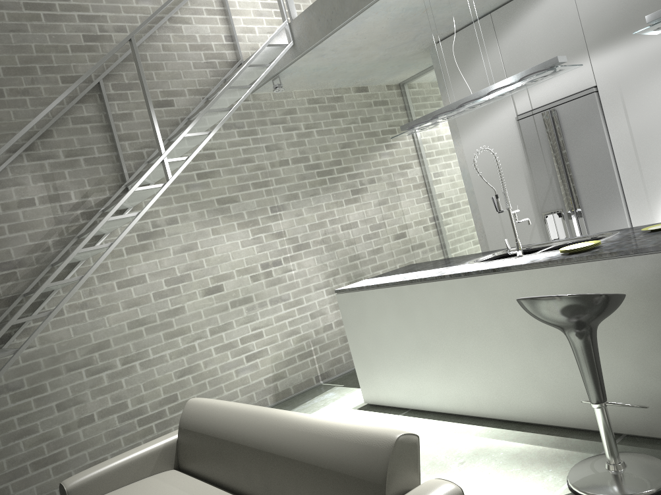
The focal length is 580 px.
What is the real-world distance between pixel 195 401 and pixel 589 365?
2.05m

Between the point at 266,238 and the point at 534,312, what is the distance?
3512 mm

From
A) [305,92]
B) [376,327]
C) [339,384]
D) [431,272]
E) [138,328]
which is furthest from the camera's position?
[305,92]

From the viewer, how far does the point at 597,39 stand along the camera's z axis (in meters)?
4.57

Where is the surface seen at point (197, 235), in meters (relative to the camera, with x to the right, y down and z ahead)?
(-1.21, -0.11, 5.30)

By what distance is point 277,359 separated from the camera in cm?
561

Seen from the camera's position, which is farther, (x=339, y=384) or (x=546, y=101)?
(x=339, y=384)

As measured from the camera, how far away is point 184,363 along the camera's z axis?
16.6 feet

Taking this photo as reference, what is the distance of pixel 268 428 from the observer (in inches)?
99.8

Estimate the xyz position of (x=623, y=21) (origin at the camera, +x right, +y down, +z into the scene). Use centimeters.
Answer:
(220, -170, 440)

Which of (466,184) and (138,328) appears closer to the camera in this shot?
(138,328)

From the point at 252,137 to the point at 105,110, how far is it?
141 centimetres

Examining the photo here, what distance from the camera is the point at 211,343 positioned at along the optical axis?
17.2 feet

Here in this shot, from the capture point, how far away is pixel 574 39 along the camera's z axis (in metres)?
4.71

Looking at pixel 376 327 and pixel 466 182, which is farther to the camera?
pixel 466 182

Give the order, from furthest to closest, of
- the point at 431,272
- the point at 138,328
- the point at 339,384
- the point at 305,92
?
1. the point at 305,92
2. the point at 339,384
3. the point at 138,328
4. the point at 431,272

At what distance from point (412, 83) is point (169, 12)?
291 cm

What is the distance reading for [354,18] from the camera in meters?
4.53

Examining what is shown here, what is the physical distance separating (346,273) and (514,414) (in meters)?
2.92

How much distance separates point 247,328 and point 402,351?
177 centimetres

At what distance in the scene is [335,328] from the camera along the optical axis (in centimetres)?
606

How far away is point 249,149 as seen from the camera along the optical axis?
18.9ft

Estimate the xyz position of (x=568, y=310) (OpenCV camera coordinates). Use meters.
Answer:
(1.00, 0.27, 2.46)
